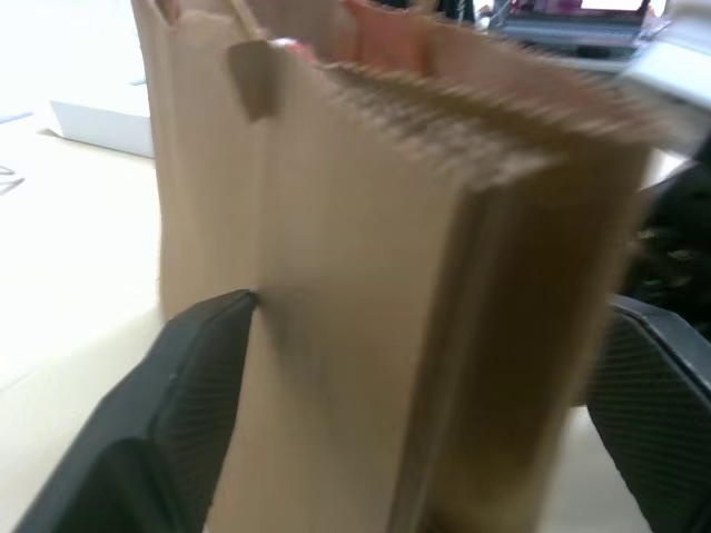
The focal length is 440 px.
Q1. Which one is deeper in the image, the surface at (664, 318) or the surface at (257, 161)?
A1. surface at (257, 161)

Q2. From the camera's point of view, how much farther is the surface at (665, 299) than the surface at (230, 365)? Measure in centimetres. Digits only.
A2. 5.9

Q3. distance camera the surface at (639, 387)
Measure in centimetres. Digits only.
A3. 7.2

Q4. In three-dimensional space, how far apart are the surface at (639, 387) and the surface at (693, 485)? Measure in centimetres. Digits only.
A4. 1.5

